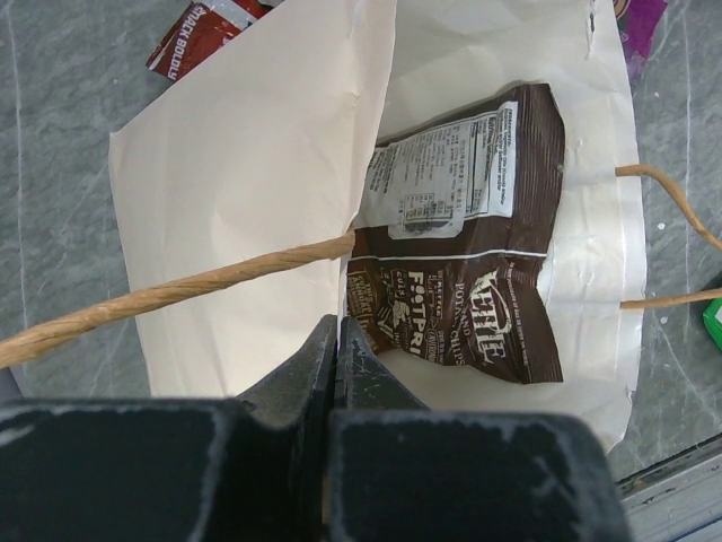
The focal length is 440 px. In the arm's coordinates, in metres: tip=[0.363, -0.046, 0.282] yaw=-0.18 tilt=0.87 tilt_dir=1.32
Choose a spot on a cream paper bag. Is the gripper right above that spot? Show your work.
Cream paper bag: pixel (237, 174)
Going straight down, the gripper lands at: (343, 294)
Offset right in the picture ≈ -0.053 m
Offset up in the picture ≈ 0.064 m
Picture right, in the arm's axes = (cos(yaw), sin(yaw)) = (cos(-0.18), sin(-0.18)) = (0.984, -0.179)
Picture up, in the arm's axes = (-sin(yaw), cos(yaw)) = (0.179, 0.984)
Move = offset right × picture right + offset up × picture up = -0.053 × (0.984, -0.179) + 0.064 × (0.179, 0.984) = (-0.041, 0.072) m
Goal = tip + move = (0.363, -0.046) + (-0.041, 0.072) = (0.322, 0.026) m
Distance to move = √((-0.041)² + 0.072²) = 0.083 m
Lined up (within 0.02 m)? 0.083 ≥ 0.02, so no
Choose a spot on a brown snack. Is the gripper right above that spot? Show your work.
Brown snack: pixel (455, 299)
Going straight down, the gripper lands at: (343, 294)
Offset right in the picture ≈ 0.051 m
Offset up in the picture ≈ 0.005 m
Picture right, in the arm's axes = (cos(yaw), sin(yaw)) = (cos(-0.18), sin(-0.18)) = (0.984, -0.179)
Picture up, in the arm's axes = (-sin(yaw), cos(yaw)) = (0.179, 0.984)
Move = offset right × picture right + offset up × picture up = 0.051 × (0.984, -0.179) + 0.005 × (0.179, 0.984) = (0.051, -0.004) m
Goal = tip + move = (0.363, -0.046) + (0.051, -0.004) = (0.414, -0.050) m
Distance to move = √(0.051² + (-0.004)²) = 0.051 m
Lined up (within 0.02 m)? 0.051 ≥ 0.02, so no
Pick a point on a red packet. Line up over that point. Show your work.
Red packet: pixel (211, 23)
Going straight down, the gripper lands at: (343, 294)
Offset right in the picture ≈ -0.111 m
Offset up in the picture ≈ 0.230 m
Picture right, in the arm's axes = (cos(yaw), sin(yaw)) = (cos(-0.18), sin(-0.18)) = (0.984, -0.179)
Picture up, in the arm's axes = (-sin(yaw), cos(yaw)) = (0.179, 0.984)
Move = offset right × picture right + offset up × picture up = -0.111 × (0.984, -0.179) + 0.230 × (0.179, 0.984) = (-0.068, 0.246) m
Goal = tip + move = (0.363, -0.046) + (-0.068, 0.246) = (0.295, 0.200) m
Distance to move = √((-0.068)² + 0.246²) = 0.255 m
Lined up before the move (within 0.02 m)? 0.255 ≥ 0.02, so no
